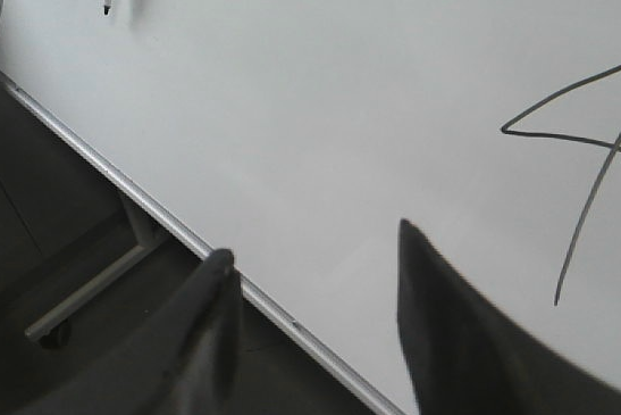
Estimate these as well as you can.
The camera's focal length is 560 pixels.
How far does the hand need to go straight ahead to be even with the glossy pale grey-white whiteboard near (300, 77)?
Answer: 35.1 cm along the approach axis.
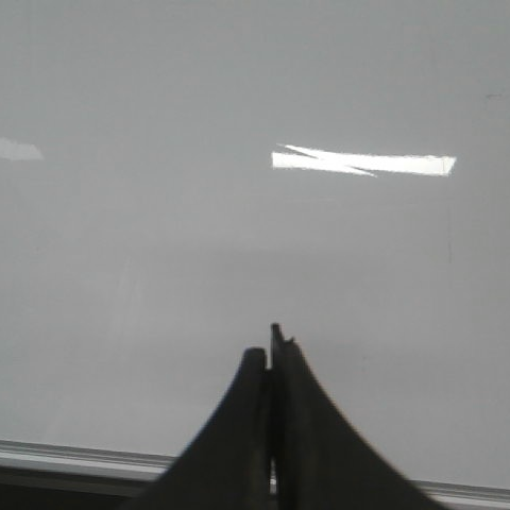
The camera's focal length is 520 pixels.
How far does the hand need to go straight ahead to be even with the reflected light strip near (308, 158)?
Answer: 22.7 cm along the approach axis.
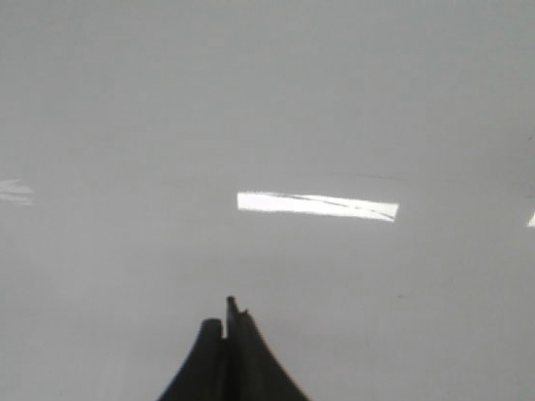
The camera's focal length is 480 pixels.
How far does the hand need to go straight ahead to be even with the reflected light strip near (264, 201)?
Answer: 29.0 cm along the approach axis.
